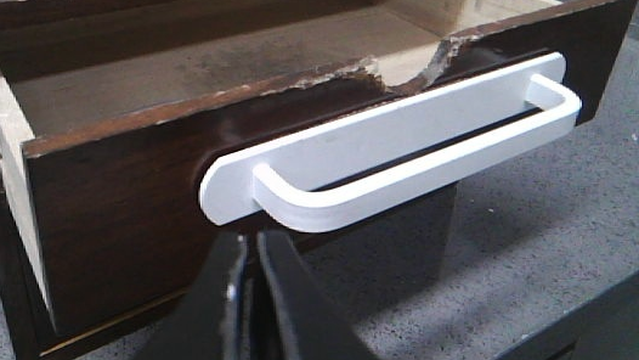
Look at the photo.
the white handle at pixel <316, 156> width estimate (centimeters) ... 3.8
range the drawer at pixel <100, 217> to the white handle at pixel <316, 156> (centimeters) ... 8.3
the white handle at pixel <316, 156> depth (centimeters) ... 22.7
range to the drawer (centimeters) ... 19.2
